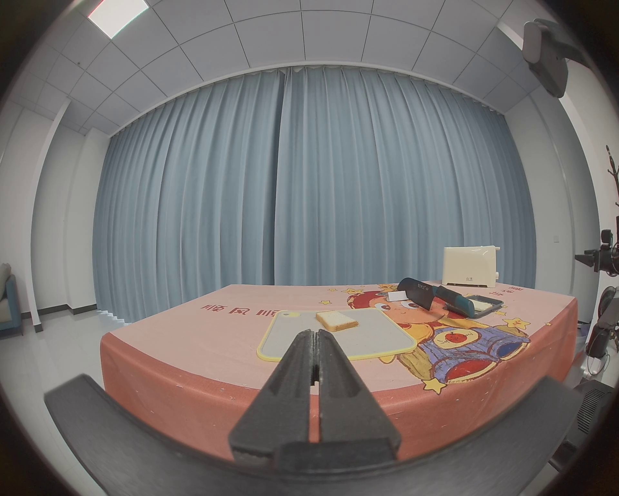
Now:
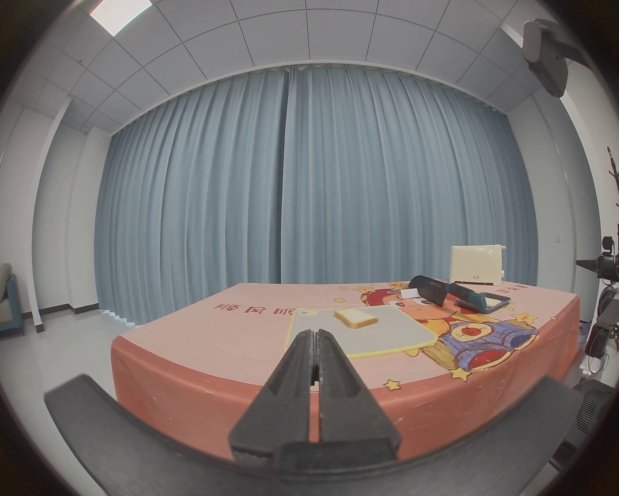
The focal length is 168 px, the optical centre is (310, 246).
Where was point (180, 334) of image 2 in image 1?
[164, 332]
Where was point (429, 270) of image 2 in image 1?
[424, 272]
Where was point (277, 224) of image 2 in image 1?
[271, 226]
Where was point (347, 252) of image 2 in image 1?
[341, 254]
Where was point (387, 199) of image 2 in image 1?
[381, 200]
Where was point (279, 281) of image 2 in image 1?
[272, 282]
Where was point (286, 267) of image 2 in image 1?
[280, 268]
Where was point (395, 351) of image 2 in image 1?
[368, 357]
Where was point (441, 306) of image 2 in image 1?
[428, 310]
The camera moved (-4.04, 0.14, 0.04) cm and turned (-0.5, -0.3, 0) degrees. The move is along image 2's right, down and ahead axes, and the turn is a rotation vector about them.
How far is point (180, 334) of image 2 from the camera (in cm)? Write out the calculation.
In image 1: (164, 332)
Lens distortion: too large to triangulate
Depth ≈ 23.9 cm
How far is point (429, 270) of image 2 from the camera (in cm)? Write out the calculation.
In image 1: (424, 272)
Lens distortion: too large to triangulate
Depth ≈ 116.5 cm
